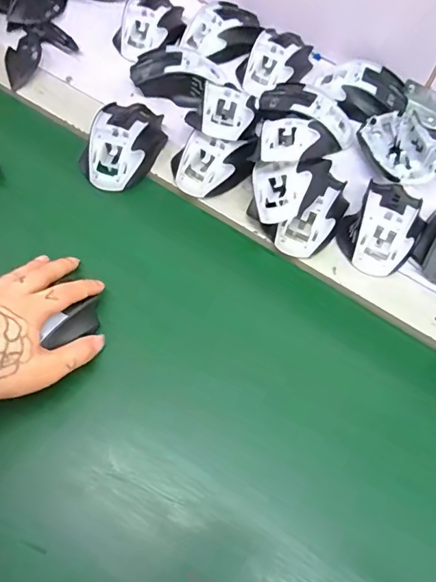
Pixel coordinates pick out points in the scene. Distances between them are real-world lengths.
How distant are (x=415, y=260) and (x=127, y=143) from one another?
1.045ft

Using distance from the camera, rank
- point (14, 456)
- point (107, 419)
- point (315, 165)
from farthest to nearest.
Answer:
point (315, 165) > point (107, 419) > point (14, 456)

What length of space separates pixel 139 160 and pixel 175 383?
236 millimetres

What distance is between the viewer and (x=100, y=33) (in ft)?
1.973

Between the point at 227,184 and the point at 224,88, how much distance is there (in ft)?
0.329

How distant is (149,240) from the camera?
1.431 ft

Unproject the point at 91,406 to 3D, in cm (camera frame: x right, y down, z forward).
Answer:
(-11.5, 10.5, 39.2)

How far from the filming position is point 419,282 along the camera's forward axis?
0.432 m

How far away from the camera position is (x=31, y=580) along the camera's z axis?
0.322m

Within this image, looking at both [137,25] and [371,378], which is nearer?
[371,378]

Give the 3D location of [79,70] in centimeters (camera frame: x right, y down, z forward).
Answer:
(-17.1, -27.2, 57.0)

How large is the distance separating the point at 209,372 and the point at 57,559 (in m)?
0.202

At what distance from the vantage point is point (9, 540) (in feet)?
1.081

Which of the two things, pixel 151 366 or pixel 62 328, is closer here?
pixel 62 328

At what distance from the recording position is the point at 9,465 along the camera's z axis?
1.151ft

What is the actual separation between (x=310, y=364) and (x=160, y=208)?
8.70 inches

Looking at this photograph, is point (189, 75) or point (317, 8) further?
point (317, 8)

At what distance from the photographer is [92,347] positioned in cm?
37.4

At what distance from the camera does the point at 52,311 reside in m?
0.360

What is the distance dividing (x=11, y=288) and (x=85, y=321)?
65mm

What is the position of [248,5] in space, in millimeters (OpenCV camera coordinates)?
(42, -392, 635)

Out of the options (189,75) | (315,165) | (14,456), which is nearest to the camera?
(14,456)

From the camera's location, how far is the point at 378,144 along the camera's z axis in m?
0.513
